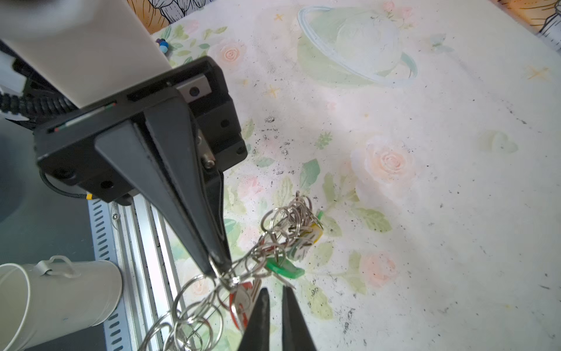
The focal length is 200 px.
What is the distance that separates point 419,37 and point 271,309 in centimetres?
51.4

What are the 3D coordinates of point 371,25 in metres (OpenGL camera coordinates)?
(0.192, 0.299, -0.392)

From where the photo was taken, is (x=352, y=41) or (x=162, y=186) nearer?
(x=162, y=186)

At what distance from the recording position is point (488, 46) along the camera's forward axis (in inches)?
13.44

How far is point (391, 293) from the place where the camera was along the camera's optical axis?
10.37 inches

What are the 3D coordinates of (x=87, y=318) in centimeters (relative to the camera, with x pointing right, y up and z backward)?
(-26.2, -17.2, -27.4)

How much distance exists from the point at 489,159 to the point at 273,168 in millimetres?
324

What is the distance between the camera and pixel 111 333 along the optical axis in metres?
0.30

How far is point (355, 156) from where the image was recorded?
0.32 meters

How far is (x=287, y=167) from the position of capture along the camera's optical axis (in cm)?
33.6

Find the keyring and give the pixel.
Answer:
(282, 243)

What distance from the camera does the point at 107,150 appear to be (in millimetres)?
92

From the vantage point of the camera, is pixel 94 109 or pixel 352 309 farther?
pixel 352 309

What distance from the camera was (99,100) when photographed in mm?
105

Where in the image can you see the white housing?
[76, 45]

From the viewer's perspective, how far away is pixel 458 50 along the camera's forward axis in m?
0.35

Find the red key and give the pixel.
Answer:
(242, 299)

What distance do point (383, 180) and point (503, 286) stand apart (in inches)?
7.24

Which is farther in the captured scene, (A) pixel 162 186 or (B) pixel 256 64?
(B) pixel 256 64

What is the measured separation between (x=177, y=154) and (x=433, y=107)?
15.80 inches
